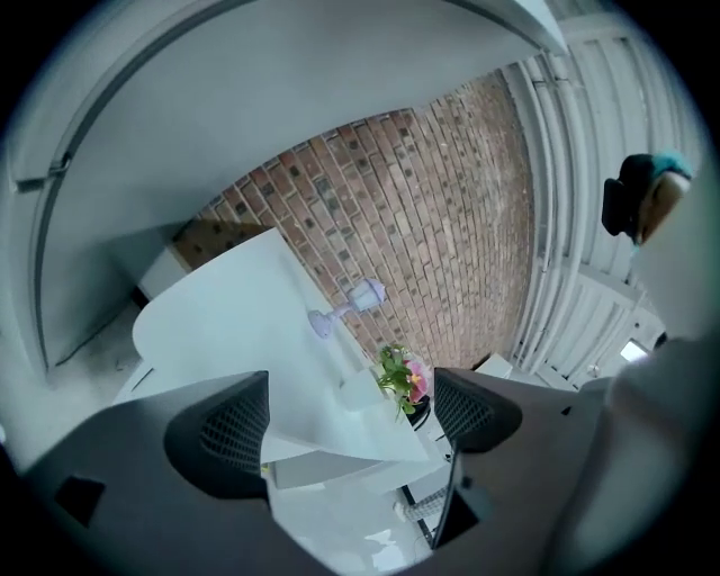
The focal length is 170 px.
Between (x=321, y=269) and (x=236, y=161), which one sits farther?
(x=321, y=269)

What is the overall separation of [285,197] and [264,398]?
63.6 centimetres

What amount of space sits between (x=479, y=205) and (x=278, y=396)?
116.6 cm

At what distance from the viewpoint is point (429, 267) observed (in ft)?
2.799

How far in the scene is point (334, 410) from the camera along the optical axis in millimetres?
211

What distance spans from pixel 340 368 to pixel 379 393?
0.125 metres

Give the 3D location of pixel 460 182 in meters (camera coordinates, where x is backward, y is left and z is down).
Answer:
(-0.704, -0.525, -0.539)

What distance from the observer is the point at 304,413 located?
0.499ft

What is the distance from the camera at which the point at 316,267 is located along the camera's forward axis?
67.9 cm

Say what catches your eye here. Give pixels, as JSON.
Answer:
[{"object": "pale panel", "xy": [336, 464]}]

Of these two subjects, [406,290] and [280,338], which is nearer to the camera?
[280,338]

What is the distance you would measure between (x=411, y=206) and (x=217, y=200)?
0.766 metres

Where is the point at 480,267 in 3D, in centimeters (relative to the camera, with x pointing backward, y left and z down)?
(-98.9, -82.8, -14.4)

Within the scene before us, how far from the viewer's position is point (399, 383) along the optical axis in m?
0.250

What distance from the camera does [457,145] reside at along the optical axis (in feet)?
2.017

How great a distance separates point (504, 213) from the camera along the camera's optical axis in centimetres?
87.2

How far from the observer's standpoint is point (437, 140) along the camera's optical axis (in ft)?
1.915

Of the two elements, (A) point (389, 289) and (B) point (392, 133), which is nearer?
(B) point (392, 133)
